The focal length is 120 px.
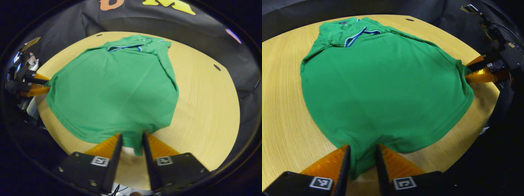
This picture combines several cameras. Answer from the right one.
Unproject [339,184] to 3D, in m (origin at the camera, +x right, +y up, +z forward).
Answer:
(-0.031, -0.068, 0.055)

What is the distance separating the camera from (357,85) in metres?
0.18

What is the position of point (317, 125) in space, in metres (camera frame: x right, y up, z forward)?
(-0.095, -0.041, 0.126)

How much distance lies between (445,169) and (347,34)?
0.38m

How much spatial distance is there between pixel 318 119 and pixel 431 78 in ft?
0.67

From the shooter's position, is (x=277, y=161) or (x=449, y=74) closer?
(x=277, y=161)

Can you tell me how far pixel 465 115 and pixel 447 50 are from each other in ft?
0.84

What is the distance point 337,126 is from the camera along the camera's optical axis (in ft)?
0.43

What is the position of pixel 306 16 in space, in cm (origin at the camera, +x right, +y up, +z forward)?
(-37.0, 45.4, 32.0)

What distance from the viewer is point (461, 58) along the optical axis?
0.33m

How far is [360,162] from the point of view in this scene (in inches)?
4.46

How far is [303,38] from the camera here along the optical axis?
26.1 centimetres

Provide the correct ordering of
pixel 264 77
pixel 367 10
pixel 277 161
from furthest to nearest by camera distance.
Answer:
1. pixel 367 10
2. pixel 264 77
3. pixel 277 161

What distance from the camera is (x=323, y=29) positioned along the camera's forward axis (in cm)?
28.9

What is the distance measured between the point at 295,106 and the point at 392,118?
14.4 cm

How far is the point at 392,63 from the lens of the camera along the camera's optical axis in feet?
0.74

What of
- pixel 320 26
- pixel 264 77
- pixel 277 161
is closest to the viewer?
pixel 277 161

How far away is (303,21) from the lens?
1.096 feet

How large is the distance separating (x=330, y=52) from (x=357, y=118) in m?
0.18

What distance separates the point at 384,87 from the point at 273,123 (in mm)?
188

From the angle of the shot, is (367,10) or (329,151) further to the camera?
(367,10)

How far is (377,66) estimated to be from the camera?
213 millimetres

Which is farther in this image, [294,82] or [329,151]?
[294,82]
